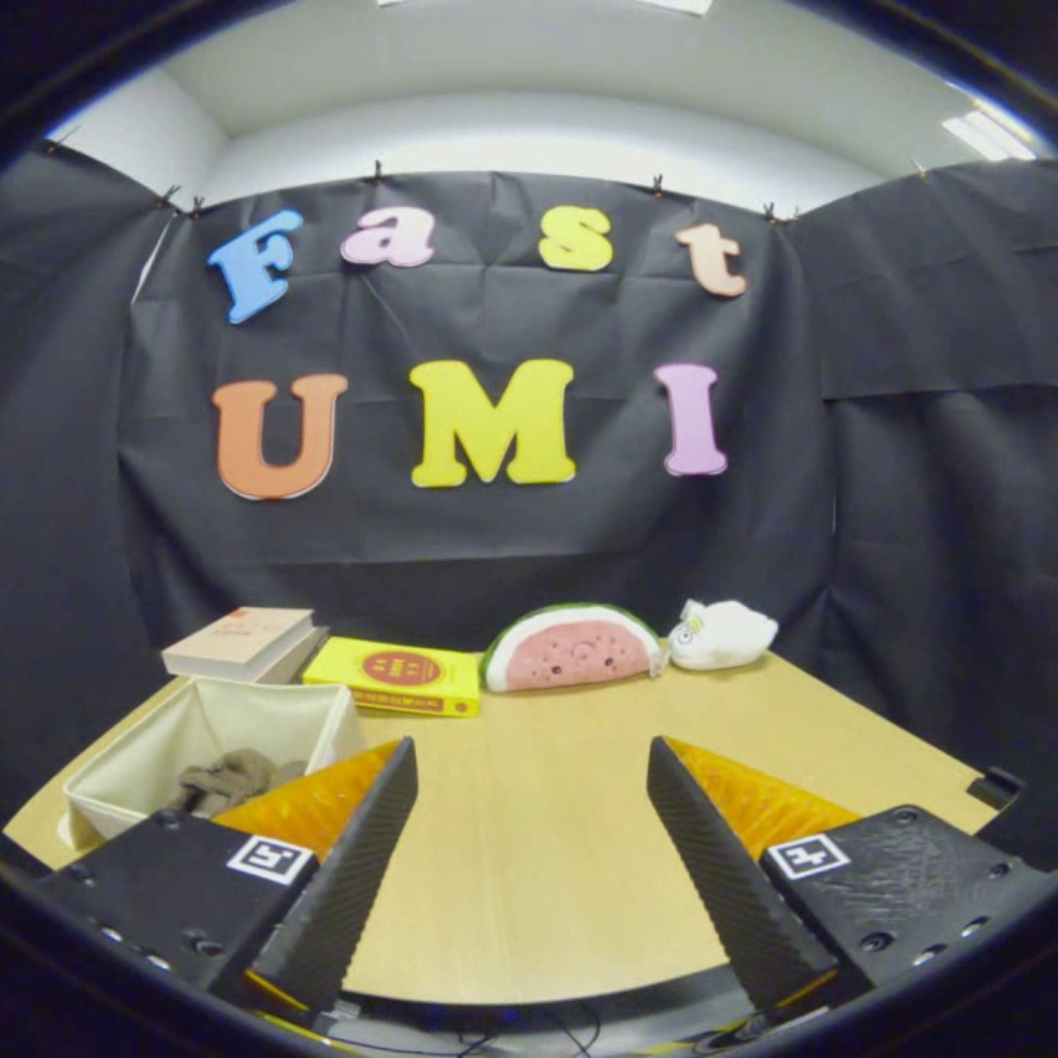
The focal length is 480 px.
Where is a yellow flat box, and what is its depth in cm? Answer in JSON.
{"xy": [396, 676], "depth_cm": 67.3}
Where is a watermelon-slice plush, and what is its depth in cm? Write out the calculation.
Pixel: (572, 648)
Opposite edges: (489, 655), (657, 637)
Size in the image = √((657 - 489)² + (655 - 637)²) = 169 px
Actual size ≈ 28.4 cm
Depth = focal length × actual size / size in the image = 480 × 28.4 / 169 = 80.7 cm
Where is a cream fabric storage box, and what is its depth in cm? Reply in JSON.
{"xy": [209, 742], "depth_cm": 37.4}
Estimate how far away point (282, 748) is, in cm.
39.9
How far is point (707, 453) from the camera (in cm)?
107.1
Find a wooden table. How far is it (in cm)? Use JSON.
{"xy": [532, 882], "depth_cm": 30.8}
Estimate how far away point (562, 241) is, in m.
1.01
